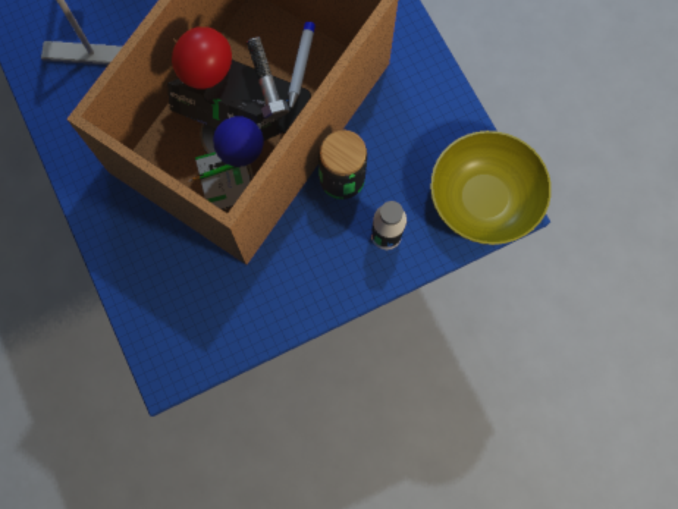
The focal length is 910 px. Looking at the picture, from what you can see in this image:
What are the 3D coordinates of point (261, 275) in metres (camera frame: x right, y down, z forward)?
(-0.112, 0.030, 1.314)

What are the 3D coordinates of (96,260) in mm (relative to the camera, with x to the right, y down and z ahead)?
(-359, 9, 1317)

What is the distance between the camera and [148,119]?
4.388 ft

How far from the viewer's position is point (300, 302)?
1306 mm

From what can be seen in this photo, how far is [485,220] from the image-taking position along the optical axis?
52.34 inches

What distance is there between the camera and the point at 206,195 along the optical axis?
1.29 m

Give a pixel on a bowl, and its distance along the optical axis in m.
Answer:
[490,188], 1.341 m

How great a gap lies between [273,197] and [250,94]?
0.15m

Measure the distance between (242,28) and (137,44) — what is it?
0.903 feet

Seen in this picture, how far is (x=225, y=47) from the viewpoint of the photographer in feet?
3.89

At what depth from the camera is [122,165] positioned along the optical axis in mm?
1188

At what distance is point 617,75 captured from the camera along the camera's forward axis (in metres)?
2.03

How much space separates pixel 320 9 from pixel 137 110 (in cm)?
30.8

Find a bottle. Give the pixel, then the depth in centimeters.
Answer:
[388,225], 121.8 centimeters

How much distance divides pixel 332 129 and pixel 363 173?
86mm

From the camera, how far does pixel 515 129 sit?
2001 mm

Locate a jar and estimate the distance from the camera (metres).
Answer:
[342, 165], 1.220 metres
